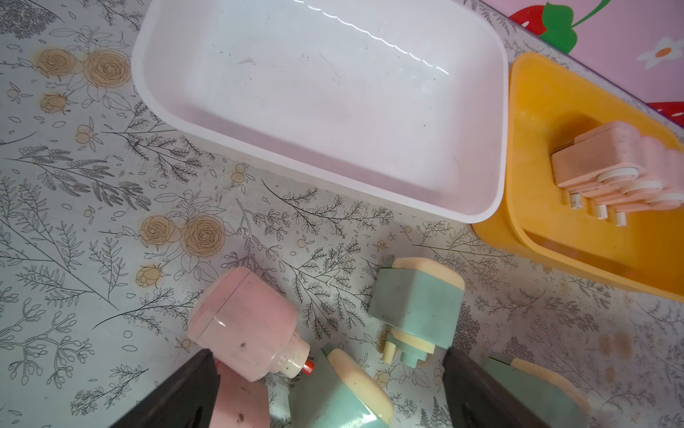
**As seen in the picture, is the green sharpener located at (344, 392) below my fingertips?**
yes

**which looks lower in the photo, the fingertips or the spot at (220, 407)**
the spot at (220, 407)

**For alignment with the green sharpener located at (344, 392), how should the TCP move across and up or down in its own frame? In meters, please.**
0.008 m right; 0.091 m down

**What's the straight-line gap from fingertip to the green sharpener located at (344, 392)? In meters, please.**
0.099 m

